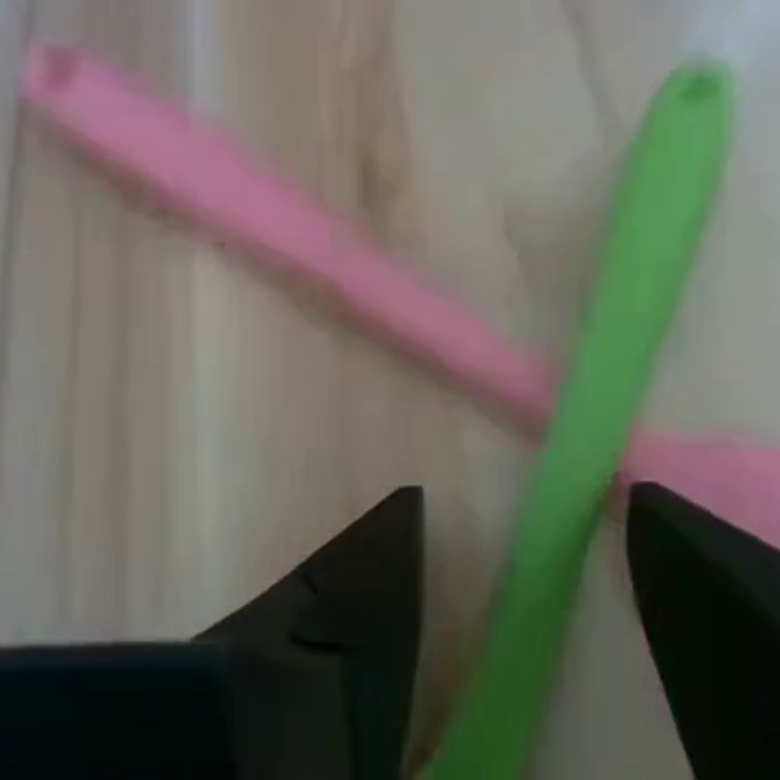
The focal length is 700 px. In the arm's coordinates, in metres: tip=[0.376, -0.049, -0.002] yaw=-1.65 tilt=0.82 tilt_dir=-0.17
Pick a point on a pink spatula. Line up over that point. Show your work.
Pink spatula: pixel (750, 484)
Where the gripper would land: (537, 519)
Error right in the image ≈ 0.037 m
Error up in the image ≈ 0.008 m
Image right, in the arm's axes = (cos(yaw), sin(yaw)) = (cos(-1.65), sin(-1.65)) = (-0.079, -0.997)
Image up, in the arm's axes = (-sin(yaw), cos(yaw)) = (0.997, -0.079)
Move = error right * image right + error up * image up = 0.037 * (-0.079, -0.997) + 0.008 * (0.997, -0.079) = (0.005, -0.038) m
Goal = tip + move = (0.376, -0.049) + (0.005, -0.038) = (0.381, -0.087) m
Distance to move = sqrt(0.005^2 + (-0.038)^2) = 0.038 m
Already lined up (within 0.02 m)? 0.038 >= 0.02, so no
